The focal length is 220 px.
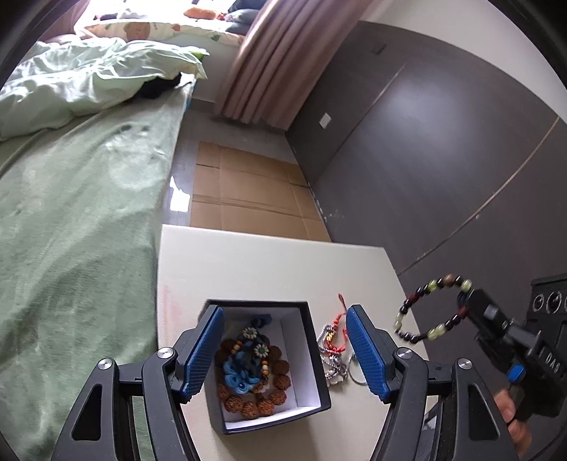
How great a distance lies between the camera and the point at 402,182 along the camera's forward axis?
31.14 inches

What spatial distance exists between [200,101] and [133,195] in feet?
4.739

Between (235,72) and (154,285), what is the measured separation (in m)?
1.416

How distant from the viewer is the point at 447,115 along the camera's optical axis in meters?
0.595

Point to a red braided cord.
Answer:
(339, 324)

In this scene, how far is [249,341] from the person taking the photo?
18.9cm

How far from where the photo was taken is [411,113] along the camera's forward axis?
746mm

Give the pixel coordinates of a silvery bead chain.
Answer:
(327,355)

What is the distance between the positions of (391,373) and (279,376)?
16.7 centimetres

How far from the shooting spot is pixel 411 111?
0.743 metres

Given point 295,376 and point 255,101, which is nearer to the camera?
point 295,376

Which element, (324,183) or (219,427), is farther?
(324,183)

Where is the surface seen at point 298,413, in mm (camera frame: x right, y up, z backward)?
(13, -159, -148)

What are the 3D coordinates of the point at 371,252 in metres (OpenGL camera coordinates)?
(0.180, -0.043, -0.430)

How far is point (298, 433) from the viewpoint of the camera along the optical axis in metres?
0.165

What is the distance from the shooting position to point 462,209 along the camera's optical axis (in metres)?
0.561

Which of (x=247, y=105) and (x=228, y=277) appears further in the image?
(x=247, y=105)

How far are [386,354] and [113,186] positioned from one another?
0.359m

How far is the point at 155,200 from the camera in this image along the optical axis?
0.288 m
